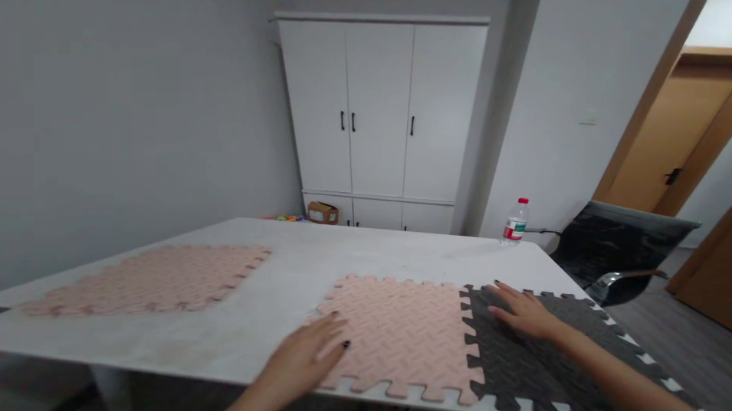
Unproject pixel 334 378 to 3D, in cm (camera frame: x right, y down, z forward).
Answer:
(-4.5, 31.4, 30.9)

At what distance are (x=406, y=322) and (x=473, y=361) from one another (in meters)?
0.14

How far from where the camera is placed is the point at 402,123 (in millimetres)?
1519

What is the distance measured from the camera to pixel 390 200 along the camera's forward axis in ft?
5.76

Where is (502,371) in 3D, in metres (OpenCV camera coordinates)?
(0.195, 0.320, 0.279)

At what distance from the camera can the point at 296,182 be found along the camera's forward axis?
2.00 metres

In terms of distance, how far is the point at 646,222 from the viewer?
0.81 m

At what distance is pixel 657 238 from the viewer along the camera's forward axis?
76.0cm

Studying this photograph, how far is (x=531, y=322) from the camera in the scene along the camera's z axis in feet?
1.00

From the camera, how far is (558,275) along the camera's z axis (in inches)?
20.98

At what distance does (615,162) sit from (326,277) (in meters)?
1.75

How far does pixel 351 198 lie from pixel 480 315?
1495 millimetres

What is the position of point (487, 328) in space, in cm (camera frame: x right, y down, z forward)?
(21.7, 29.5, 36.9)

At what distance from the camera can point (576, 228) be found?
3.650 ft

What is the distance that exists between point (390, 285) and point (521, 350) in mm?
304

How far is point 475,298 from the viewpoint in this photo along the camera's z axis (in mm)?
460

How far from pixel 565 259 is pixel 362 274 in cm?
127.2

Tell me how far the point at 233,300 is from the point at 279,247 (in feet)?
0.95
